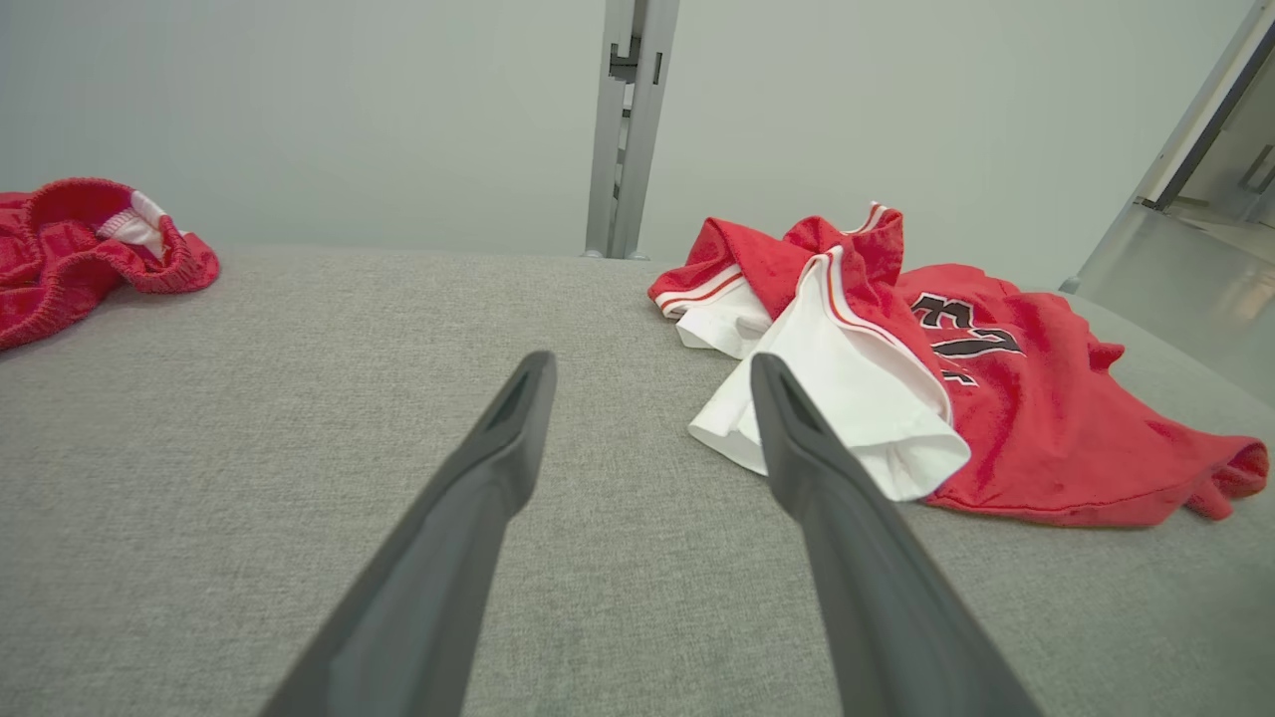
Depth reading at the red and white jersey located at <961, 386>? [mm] 275 mm
